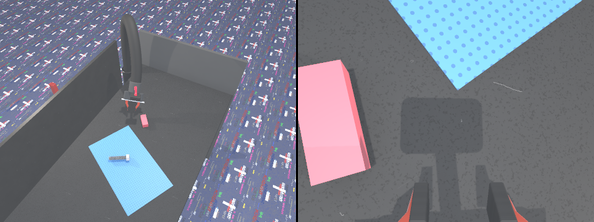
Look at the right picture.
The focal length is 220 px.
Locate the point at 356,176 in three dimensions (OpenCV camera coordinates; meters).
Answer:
(-0.065, 0.047, 0.159)

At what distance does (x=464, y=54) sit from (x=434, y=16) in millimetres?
43

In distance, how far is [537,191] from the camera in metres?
0.183

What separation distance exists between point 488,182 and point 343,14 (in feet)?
0.587

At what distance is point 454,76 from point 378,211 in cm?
11.8

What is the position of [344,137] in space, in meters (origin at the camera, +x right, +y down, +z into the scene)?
(-0.064, 0.017, 0.139)

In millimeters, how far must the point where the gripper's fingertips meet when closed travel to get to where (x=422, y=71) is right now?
103

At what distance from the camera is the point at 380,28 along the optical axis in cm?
18.4

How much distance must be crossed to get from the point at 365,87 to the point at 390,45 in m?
0.041

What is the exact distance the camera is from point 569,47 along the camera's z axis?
21.7 centimetres

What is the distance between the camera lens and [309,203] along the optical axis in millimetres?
150

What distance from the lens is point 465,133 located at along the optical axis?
181 mm

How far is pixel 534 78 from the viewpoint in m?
0.203

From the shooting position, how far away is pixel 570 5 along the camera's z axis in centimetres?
22.6

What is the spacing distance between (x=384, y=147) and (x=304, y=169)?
56 mm

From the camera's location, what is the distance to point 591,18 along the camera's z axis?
0.752 feet

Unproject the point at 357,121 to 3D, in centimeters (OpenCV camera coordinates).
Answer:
(-6.2, 0.7, 15.4)

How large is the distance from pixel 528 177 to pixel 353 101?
0.149 meters

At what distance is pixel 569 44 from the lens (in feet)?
0.714
